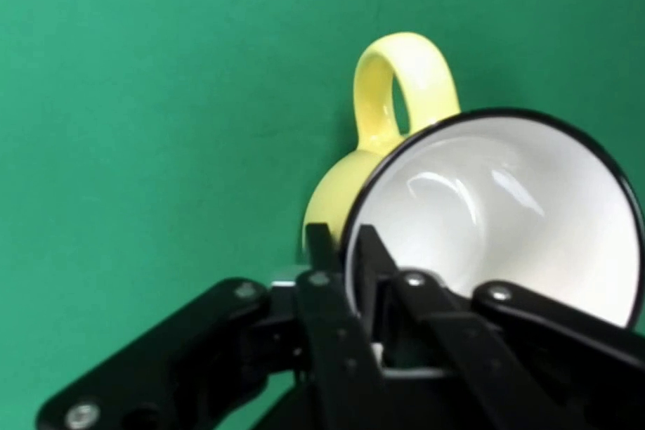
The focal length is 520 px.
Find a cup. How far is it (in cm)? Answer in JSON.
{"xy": [497, 199], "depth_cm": 19.0}
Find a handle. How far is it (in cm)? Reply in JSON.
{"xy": [404, 55], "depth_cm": 16.9}
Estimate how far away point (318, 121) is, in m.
0.231
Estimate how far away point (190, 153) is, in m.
0.231
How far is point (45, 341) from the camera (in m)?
0.236
